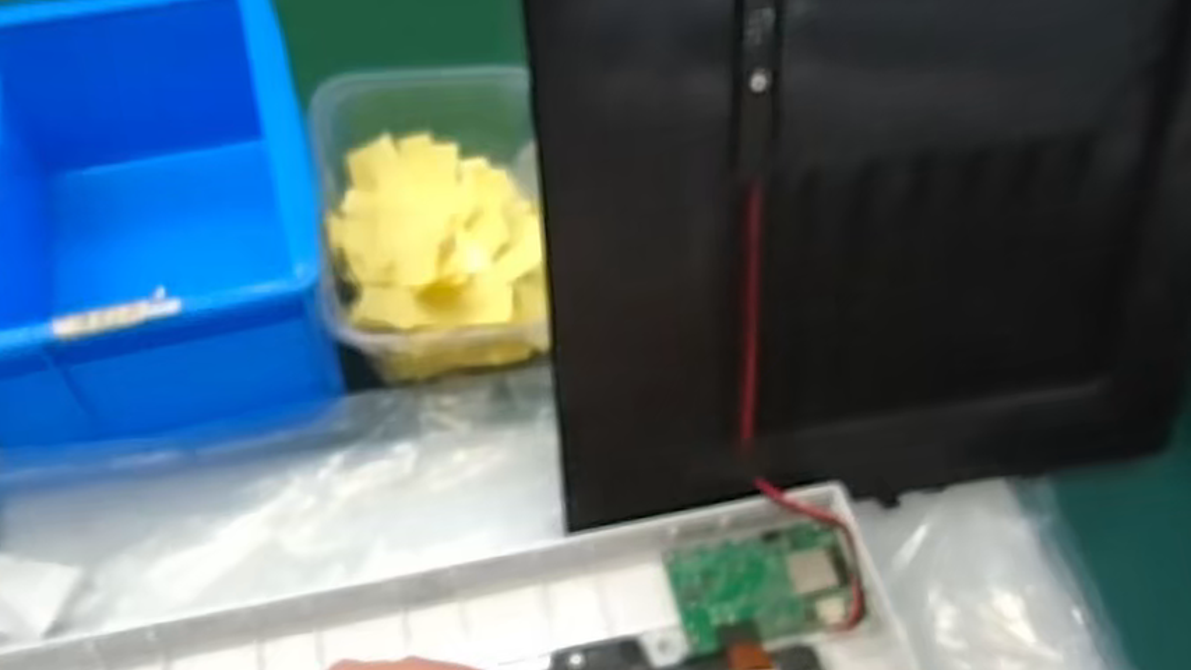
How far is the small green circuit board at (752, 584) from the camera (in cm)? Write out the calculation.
Opposite edges: (676, 609), (861, 574)
Physical span ~ 6.6 cm
Apparent span = sqrt((861 - 676)**2 + (609 - 574)**2) = 188 px
Focal length ~ 1000 px
Depth = focal length * physical span / apparent span = 1000 * 6.6 / 188 = 35.1 cm
